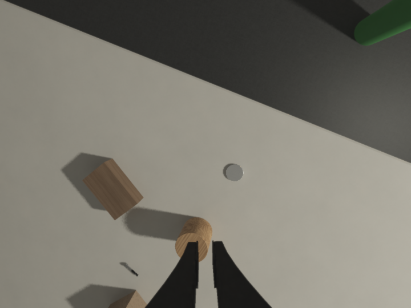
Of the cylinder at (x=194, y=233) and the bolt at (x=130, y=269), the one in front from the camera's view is the cylinder.
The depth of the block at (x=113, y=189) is 30.4 cm.
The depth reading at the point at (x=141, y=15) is 104.5 cm.
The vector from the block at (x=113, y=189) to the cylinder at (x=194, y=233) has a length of 10.4 cm.
